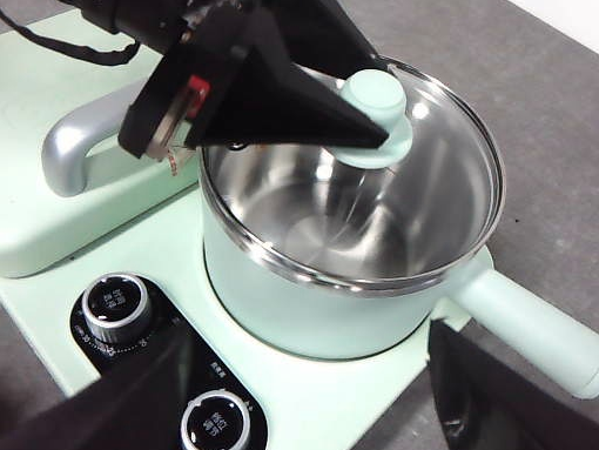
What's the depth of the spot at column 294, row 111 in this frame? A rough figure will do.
About 21 centimeters
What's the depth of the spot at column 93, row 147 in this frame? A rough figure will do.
About 29 centimeters
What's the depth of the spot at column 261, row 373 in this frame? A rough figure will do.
About 29 centimeters
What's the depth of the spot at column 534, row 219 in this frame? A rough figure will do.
About 45 centimeters
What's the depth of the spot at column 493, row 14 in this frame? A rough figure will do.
About 64 centimeters
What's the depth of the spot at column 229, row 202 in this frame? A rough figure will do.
About 29 centimeters
